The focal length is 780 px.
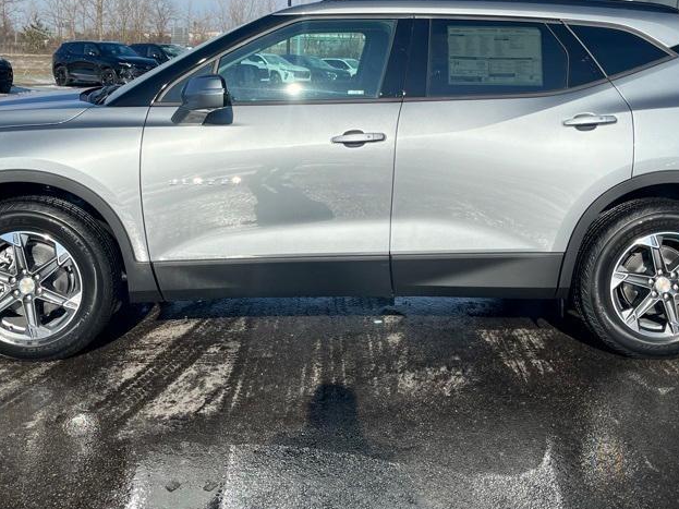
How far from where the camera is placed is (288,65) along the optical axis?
4017 millimetres

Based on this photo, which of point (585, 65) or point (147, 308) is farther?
point (147, 308)

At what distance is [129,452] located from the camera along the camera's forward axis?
3.26m

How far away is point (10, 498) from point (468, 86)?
111 inches

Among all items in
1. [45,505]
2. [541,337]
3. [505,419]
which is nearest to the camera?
[45,505]

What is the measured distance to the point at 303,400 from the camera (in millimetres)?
3764

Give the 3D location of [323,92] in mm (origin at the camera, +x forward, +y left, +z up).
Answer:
(3977, 84, 837)

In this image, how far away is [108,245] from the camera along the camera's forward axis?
157 inches

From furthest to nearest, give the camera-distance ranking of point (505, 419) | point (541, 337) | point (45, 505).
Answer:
point (541, 337), point (505, 419), point (45, 505)

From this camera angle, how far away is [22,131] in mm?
3887

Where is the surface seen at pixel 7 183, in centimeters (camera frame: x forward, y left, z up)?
(399, 172, 37)

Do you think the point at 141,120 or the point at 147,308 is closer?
the point at 141,120

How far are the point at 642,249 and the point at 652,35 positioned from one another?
114 centimetres

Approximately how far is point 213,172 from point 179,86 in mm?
502

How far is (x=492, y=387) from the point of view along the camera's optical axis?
3948mm

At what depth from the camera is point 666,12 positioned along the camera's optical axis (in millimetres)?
4255

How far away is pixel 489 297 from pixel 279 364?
3.85ft

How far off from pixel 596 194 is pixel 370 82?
1297mm

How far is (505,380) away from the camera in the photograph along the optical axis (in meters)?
4.02

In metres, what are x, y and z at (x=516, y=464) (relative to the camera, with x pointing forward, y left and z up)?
(3.24, -0.72, -0.85)

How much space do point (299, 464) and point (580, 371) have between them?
1.74 m

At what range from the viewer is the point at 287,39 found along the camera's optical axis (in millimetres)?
4079

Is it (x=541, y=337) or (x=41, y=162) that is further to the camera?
(x=541, y=337)
